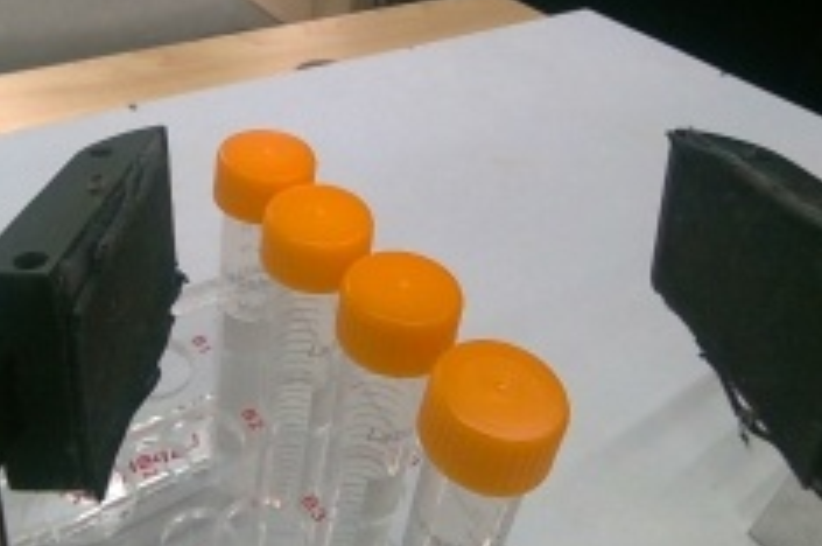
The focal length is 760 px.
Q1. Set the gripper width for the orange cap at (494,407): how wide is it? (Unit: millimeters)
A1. Around 19mm

